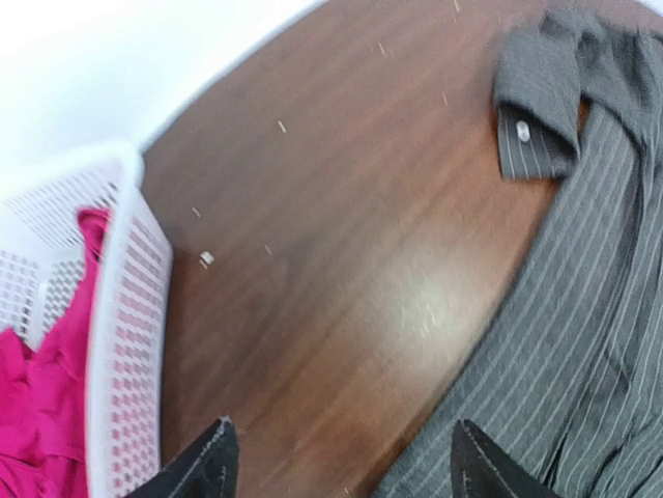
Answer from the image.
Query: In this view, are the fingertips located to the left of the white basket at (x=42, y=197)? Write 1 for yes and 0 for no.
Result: 0
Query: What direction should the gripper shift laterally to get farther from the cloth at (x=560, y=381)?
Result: Left.
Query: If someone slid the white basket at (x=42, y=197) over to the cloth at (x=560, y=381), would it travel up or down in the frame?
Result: Down.
